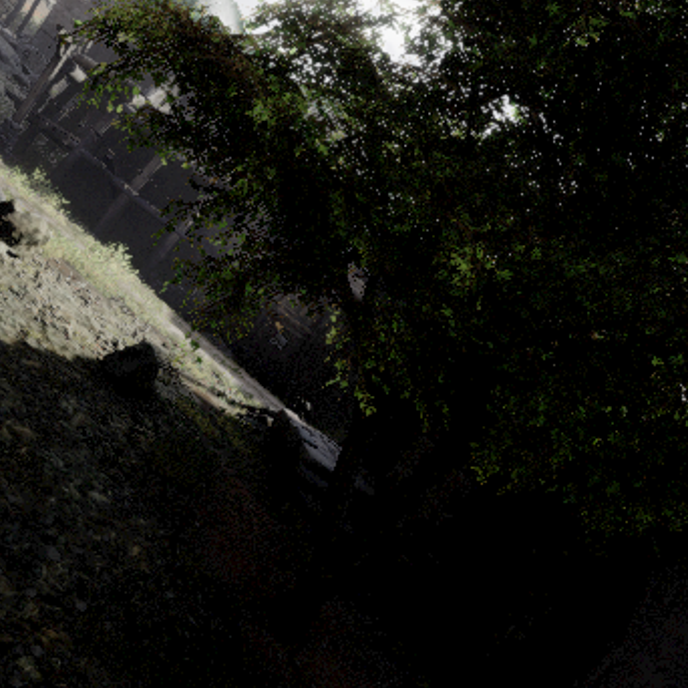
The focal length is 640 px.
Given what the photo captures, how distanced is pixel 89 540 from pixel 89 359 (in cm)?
548

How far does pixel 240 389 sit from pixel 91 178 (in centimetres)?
1224

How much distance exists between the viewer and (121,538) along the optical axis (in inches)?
301

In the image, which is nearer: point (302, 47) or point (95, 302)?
point (302, 47)

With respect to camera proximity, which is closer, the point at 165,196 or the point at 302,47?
the point at 302,47

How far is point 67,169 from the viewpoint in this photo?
2371 centimetres

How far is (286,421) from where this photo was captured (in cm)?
1699

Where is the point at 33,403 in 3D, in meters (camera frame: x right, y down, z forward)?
(-4.48, 0.86, 8.77)

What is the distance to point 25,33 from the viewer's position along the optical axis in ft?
196

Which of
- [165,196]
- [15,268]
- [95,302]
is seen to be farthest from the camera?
[165,196]

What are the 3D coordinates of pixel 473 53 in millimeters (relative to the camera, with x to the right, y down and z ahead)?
(1223, -2828, 6726)

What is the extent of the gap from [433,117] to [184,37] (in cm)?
311

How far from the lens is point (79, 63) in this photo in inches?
930

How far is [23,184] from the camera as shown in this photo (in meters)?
18.7

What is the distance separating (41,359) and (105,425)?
1.56 meters

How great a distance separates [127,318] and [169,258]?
38.5 feet

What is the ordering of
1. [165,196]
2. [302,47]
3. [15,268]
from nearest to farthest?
[302,47], [15,268], [165,196]

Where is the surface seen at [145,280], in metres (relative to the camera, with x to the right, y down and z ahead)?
(-7.51, -2.30, 23.62)

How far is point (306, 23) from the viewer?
29.5ft

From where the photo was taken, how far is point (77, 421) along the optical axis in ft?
30.7

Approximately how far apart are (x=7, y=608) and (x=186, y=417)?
26.7 feet

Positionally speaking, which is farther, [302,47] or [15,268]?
[15,268]

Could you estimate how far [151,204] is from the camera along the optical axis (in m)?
25.3
